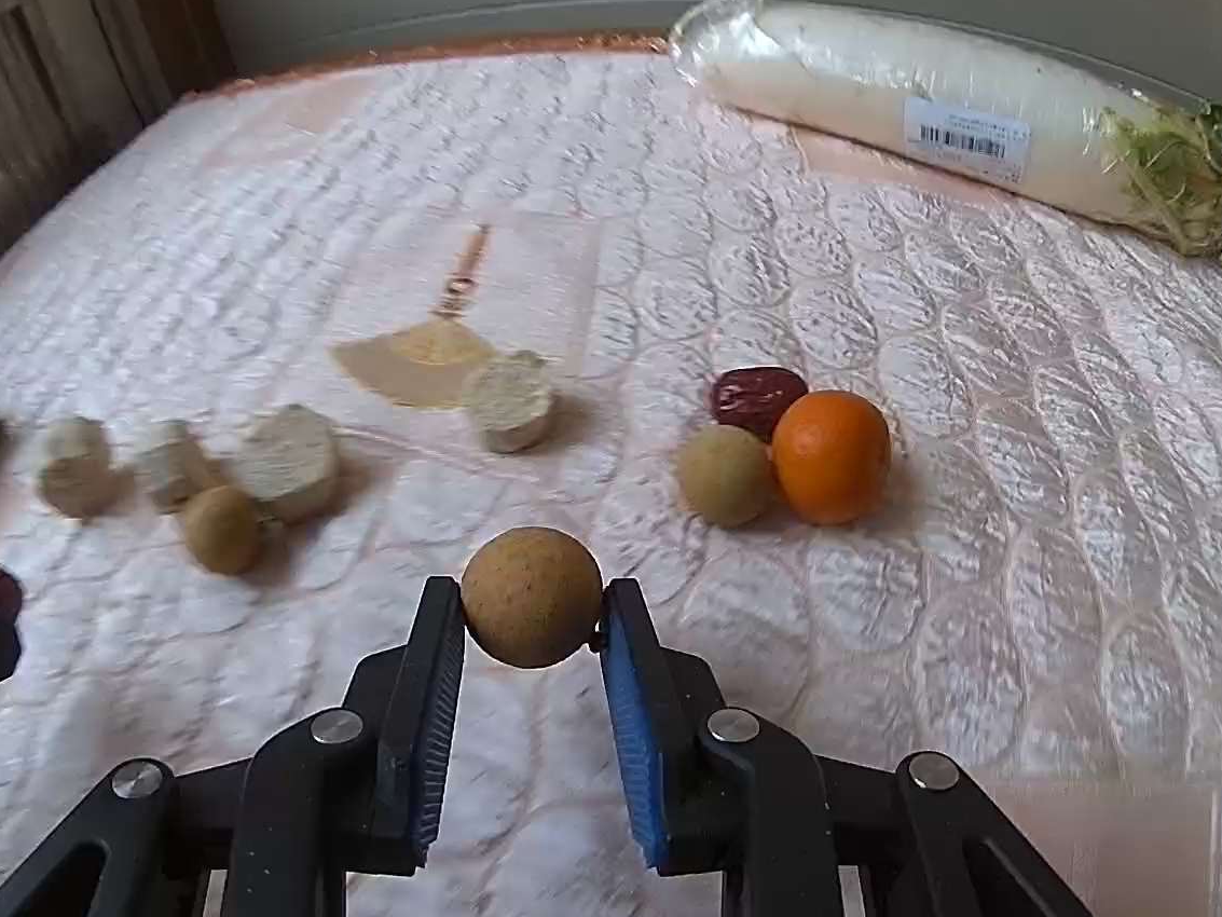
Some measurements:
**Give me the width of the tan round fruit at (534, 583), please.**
2.4 cm

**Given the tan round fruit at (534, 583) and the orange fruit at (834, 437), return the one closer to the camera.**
the tan round fruit

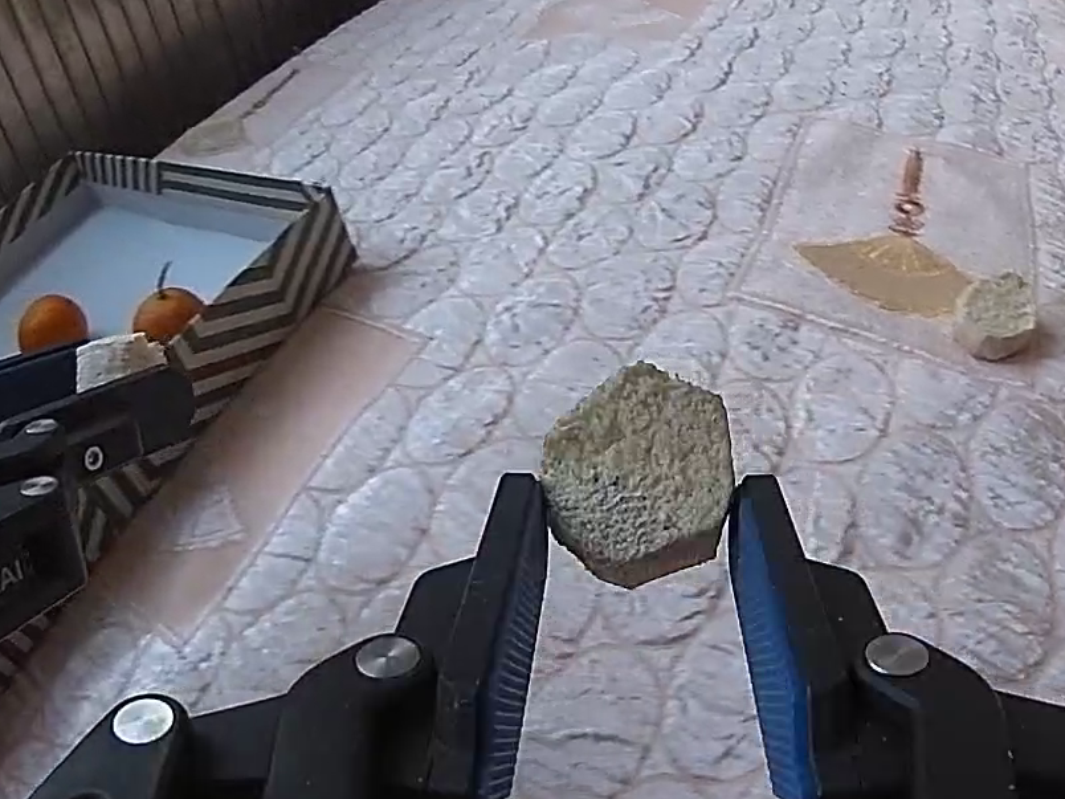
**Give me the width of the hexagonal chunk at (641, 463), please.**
2.7 cm

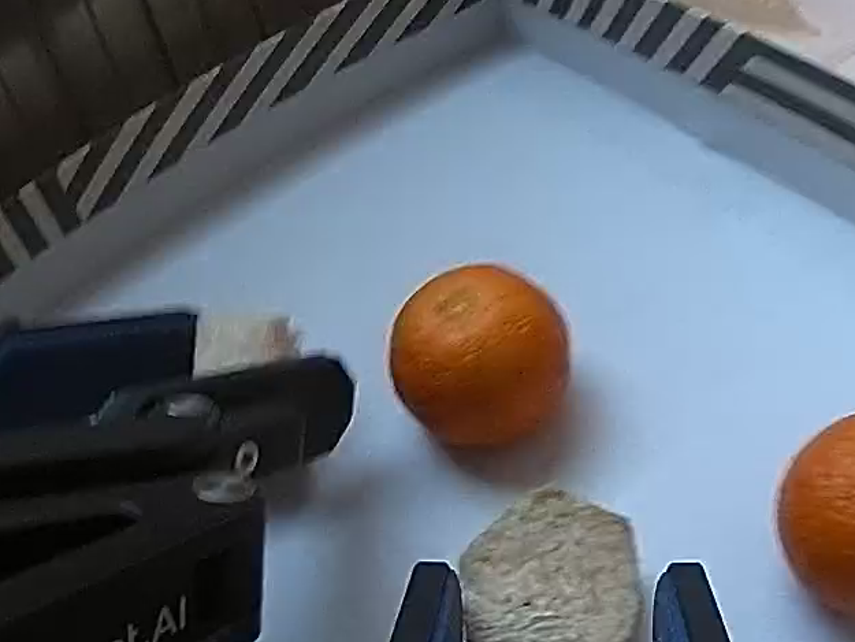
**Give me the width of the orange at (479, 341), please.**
3.2 cm

